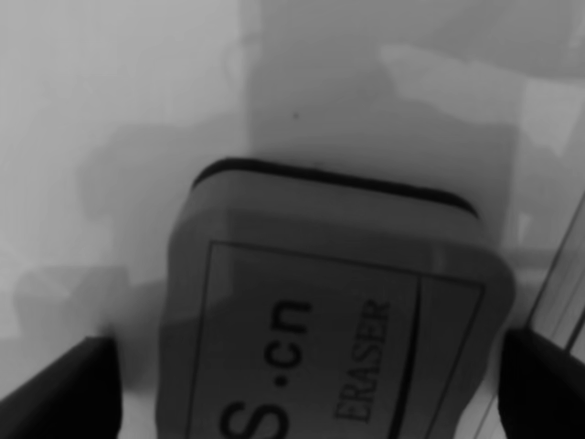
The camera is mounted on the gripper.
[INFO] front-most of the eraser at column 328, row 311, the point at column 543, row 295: the eraser at column 328, row 311
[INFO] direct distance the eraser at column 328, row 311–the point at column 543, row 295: 5cm
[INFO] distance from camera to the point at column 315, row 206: 9cm
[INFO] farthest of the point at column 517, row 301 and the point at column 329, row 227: the point at column 517, row 301
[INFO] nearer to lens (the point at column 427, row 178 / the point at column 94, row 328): the point at column 427, row 178
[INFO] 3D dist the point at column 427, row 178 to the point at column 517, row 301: 3cm
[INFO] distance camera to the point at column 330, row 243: 8cm
